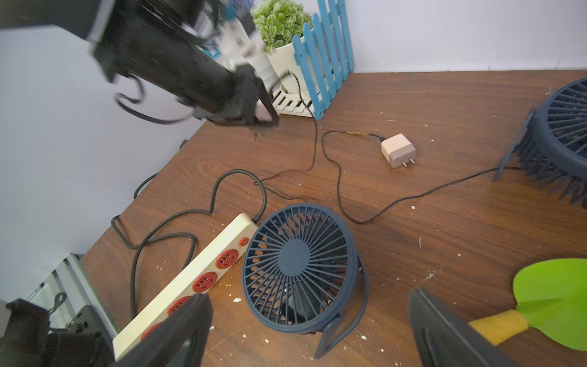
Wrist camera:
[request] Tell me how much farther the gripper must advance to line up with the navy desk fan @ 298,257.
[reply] 0.099 meters.
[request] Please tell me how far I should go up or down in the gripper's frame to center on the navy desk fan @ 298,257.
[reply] Down: 0.072 meters.
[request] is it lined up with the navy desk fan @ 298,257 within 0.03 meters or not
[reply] No.
